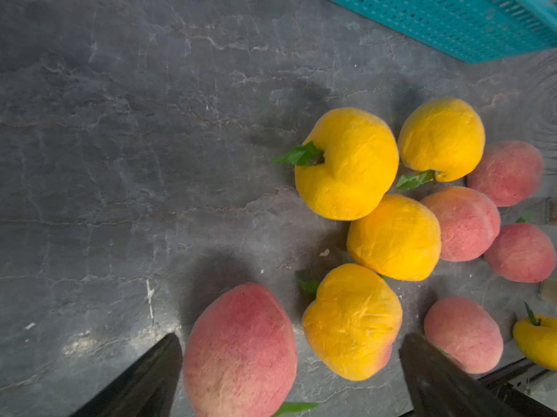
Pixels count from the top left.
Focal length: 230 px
L/R of the teal-blue perforated plastic basket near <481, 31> w.r.t. gripper: Right
closer to TCP (the green leaf near <302, 155>/the pink round toy peach near <460, 327>): The green leaf
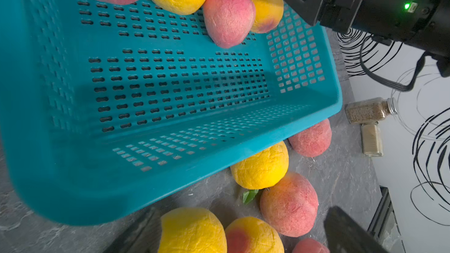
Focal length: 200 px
L/R of the teal basket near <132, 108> w.r.t. gripper: Left
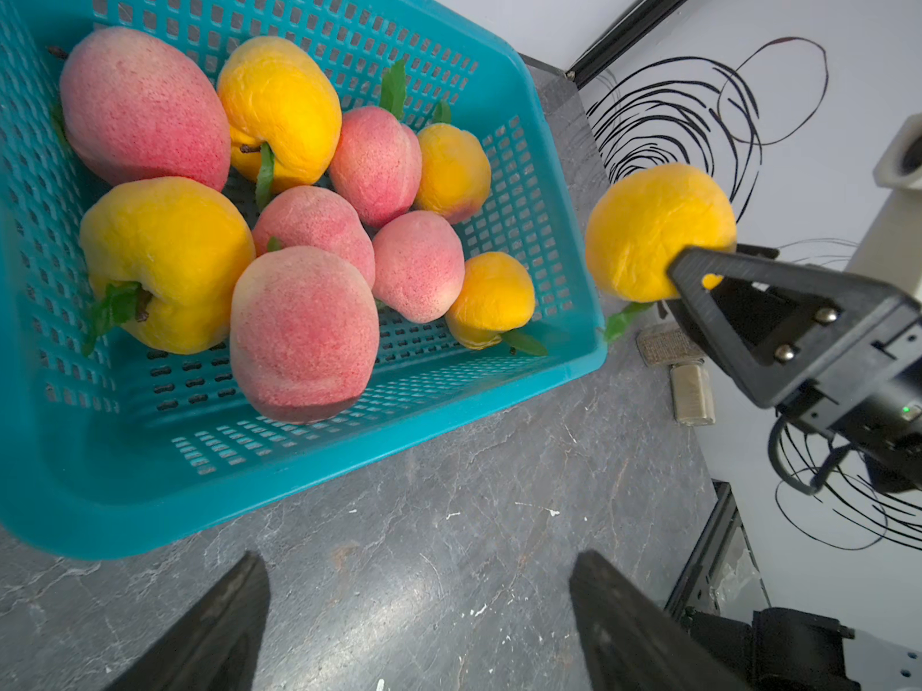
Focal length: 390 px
L/R of the teal basket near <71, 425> w.r.t. gripper: Left
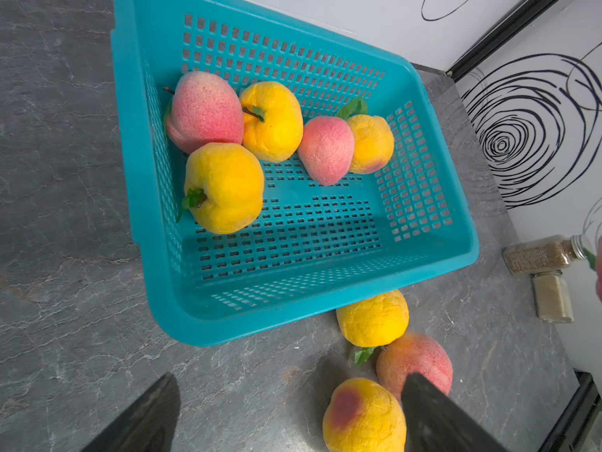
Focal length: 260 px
L/R of the pink peach near <327, 145> w.r.t. gripper: Right
